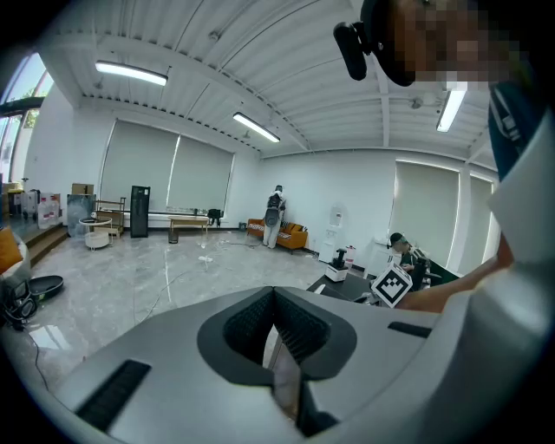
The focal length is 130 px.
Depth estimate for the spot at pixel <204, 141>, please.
127.4in

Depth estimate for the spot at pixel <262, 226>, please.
152.4in

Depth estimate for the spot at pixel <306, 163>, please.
144.3in

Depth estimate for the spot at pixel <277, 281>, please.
73.0in

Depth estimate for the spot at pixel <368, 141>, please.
94.2in

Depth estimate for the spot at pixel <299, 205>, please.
149.8in

